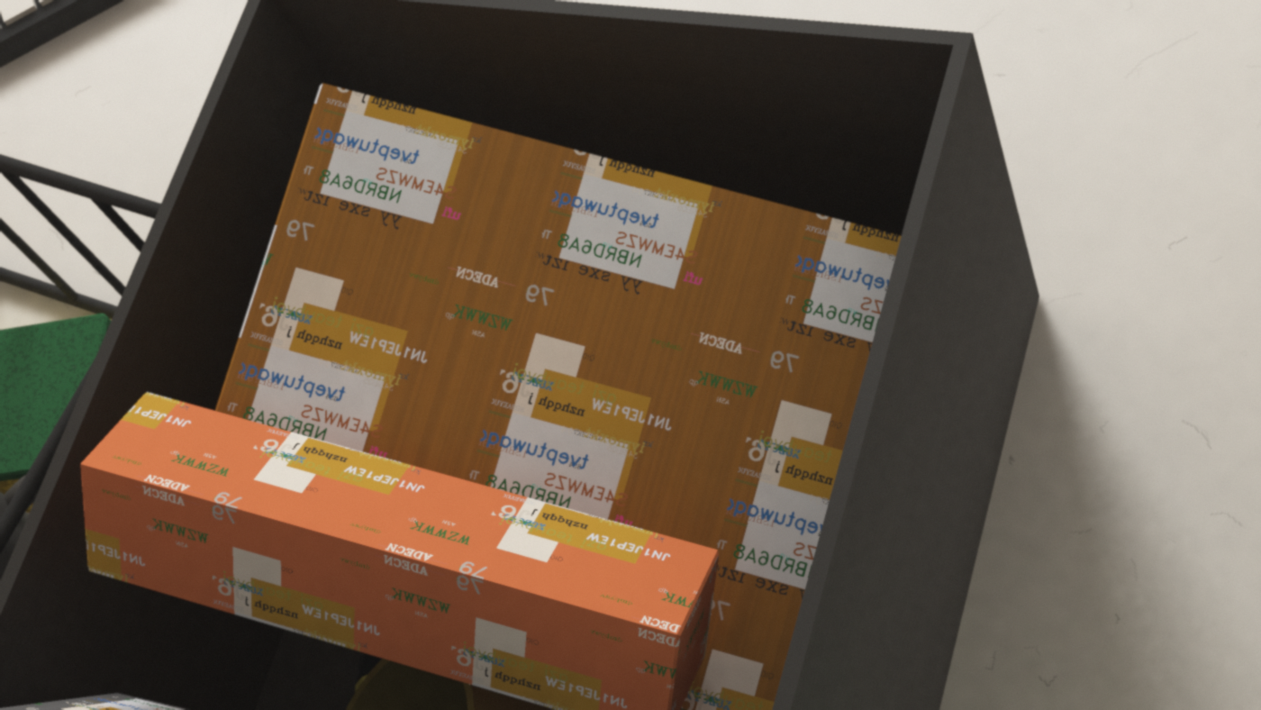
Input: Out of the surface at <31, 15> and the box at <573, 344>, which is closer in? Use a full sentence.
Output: The nearer to the camera, of the surface at <31, 15> and the box at <573, 344>, is the box at <573, 344>.
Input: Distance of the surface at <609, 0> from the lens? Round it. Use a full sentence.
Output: From the look of it, the surface at <609, 0> is 96 cm from the camera.
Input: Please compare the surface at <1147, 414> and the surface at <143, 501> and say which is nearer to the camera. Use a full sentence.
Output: Out of the surface at <1147, 414> and the surface at <143, 501>, closest to the camera is the surface at <143, 501>.
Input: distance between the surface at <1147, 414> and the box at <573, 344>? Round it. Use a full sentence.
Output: The distance from the surface at <1147, 414> to the box at <573, 344> is 23 cm.
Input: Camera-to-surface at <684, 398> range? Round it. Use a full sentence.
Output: The z-distance from the camera to the surface at <684, 398> is 69 cm.
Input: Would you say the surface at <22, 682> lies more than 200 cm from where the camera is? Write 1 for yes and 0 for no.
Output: 0
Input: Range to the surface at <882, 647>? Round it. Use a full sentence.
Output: From the lens, the surface at <882, 647> is about 69 cm away.
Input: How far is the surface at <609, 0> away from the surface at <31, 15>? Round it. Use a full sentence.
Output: distance from the surface at <609, 0> to the surface at <31, 15> is roughly 28 cm
